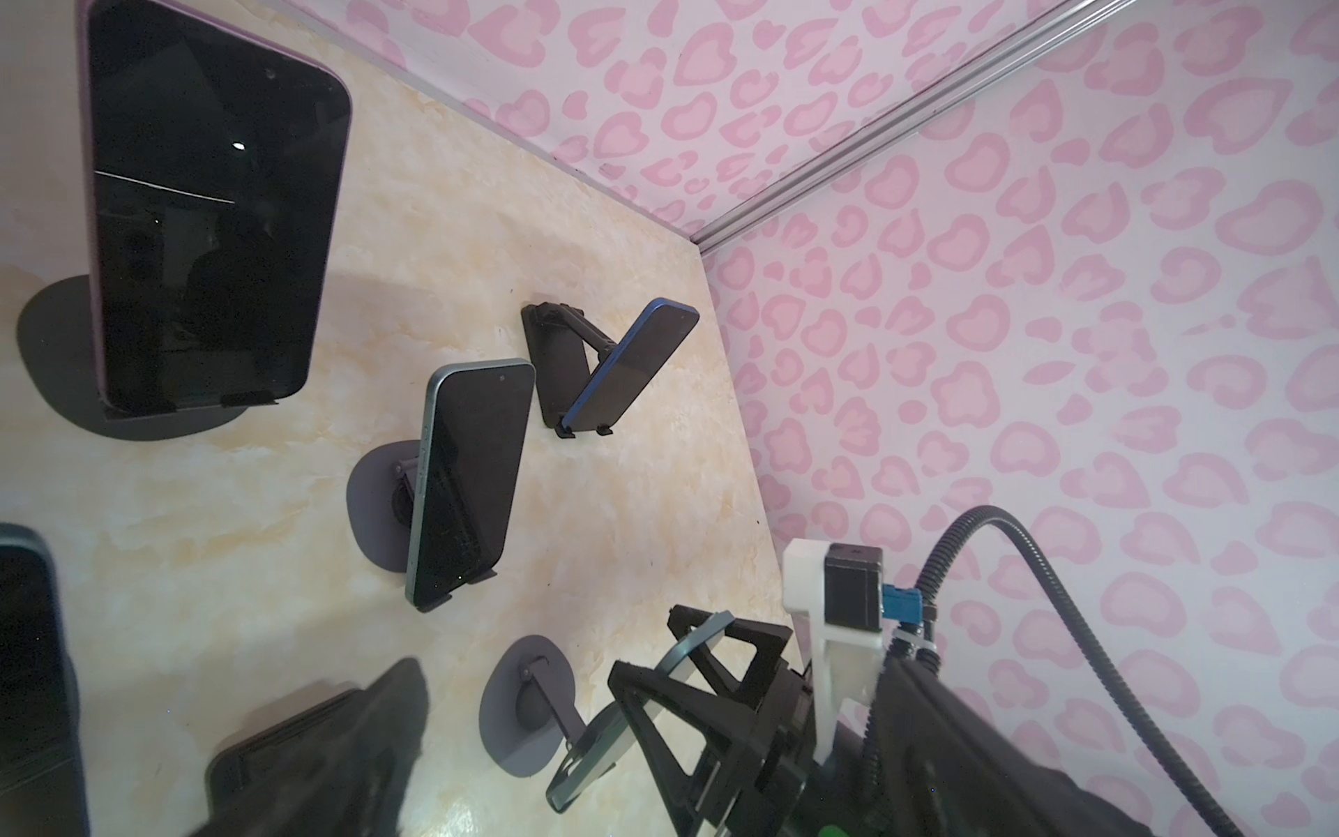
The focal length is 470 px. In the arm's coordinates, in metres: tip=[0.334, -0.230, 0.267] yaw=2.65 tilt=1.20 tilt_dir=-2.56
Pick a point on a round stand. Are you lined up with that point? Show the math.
Round stand: at (523, 748)
Going straight down, the gripper lands at: (245, 692)
Error right in the picture ≈ 0.177 m
Error up in the picture ≈ -0.034 m
Picture right, in the arm's axes = (cos(yaw), sin(yaw)) = (cos(2.65), sin(2.65)) = (-0.882, 0.472)
Picture up, in the arm's axes = (-sin(yaw), cos(yaw)) = (-0.472, -0.882)
Move = error right × picture right + error up × picture up = 0.177 × (-0.882, 0.472) + (-0.034) × (-0.472, -0.882) = (-0.140, 0.114) m
Target = tip + move = (0.334, -0.230) + (-0.140, 0.114) = (0.194, -0.116) m
Distance to move = √((-0.140)² + 0.114²) = 0.181 m
Lined up (within 0.02 m)? 0.181 ≥ 0.02, so no
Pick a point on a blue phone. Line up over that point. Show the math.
Blue phone: at (667, 321)
Going straight down, the gripper lands at: (245, 692)
Error right in the picture ≈ 0.163 m
Error up in the picture ≈ 0.247 m
Picture right, in the arm's axes = (cos(yaw), sin(yaw)) = (cos(2.65), sin(2.65)) = (-0.882, 0.472)
Picture up, in the arm's axes = (-sin(yaw), cos(yaw)) = (-0.472, -0.882)
Move = error right × picture right + error up × picture up = 0.163 × (-0.882, 0.472) + 0.247 × (-0.472, -0.882) = (-0.260, -0.141) m
Target = tip + move = (0.334, -0.230) + (-0.260, -0.141) = (0.074, -0.371) m
Distance to move = √((-0.260)² + (-0.141)²) = 0.296 m
Already lined up (within 0.02 m)? 0.296 ≥ 0.02, so no
